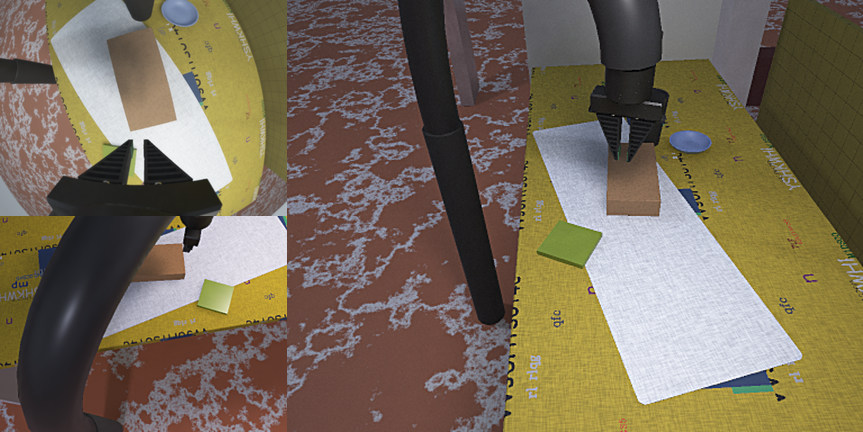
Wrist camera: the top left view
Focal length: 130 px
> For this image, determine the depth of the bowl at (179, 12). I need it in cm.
22.1cm
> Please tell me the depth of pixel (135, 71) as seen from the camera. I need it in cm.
21.6cm
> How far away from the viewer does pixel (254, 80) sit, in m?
0.235m
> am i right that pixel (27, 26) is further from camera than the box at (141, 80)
yes
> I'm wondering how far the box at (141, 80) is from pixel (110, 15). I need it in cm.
18.3cm
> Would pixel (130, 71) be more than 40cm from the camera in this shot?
no
